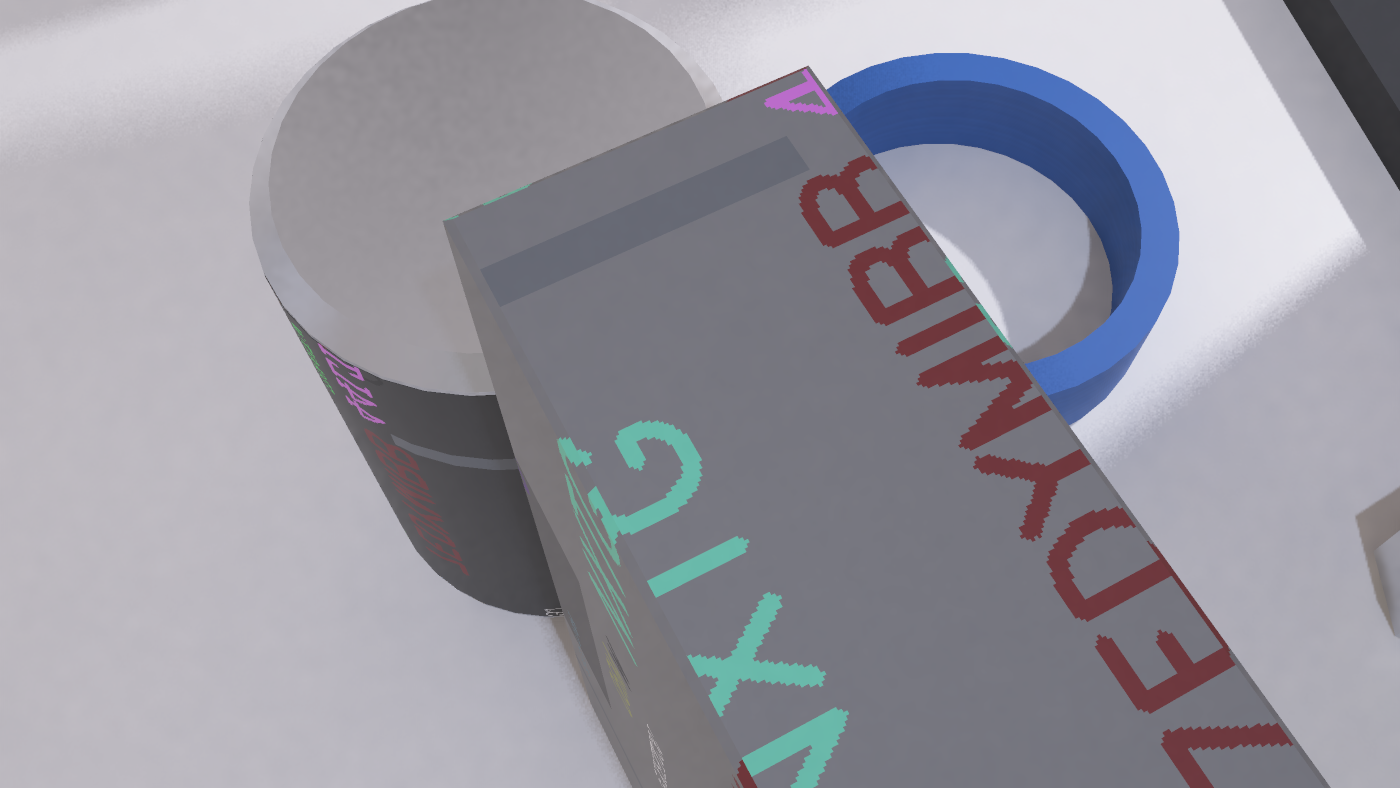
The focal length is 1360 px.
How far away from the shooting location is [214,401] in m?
0.31

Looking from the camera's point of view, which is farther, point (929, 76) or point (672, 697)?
point (929, 76)

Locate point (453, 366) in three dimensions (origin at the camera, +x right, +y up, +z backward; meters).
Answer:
(-0.034, 0.004, -0.188)

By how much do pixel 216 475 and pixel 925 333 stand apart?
0.22 metres

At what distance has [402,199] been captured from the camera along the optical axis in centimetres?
19.8

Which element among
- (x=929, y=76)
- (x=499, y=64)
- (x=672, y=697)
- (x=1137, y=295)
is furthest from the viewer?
(x=929, y=76)

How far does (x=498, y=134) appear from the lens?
0.668ft

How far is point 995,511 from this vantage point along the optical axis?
108 mm

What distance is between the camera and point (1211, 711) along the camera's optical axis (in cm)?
10.0

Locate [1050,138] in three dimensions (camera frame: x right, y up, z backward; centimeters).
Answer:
(8.3, 6.0, -32.2)

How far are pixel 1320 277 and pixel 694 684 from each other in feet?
0.88

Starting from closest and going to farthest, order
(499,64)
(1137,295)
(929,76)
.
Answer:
(499,64) < (1137,295) < (929,76)

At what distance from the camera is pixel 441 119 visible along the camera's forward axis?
205 mm

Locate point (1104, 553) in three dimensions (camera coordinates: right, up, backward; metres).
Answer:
(0.031, -0.012, -0.106)

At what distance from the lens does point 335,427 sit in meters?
0.30

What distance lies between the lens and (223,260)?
1.063ft

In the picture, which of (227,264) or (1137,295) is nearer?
(1137,295)

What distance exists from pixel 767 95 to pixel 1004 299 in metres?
0.20

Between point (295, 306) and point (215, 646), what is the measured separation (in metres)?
0.12

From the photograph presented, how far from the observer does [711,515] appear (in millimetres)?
108

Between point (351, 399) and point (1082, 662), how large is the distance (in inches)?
5.32

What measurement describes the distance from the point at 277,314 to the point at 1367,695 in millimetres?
250

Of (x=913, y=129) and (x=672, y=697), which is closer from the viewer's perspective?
(x=672, y=697)
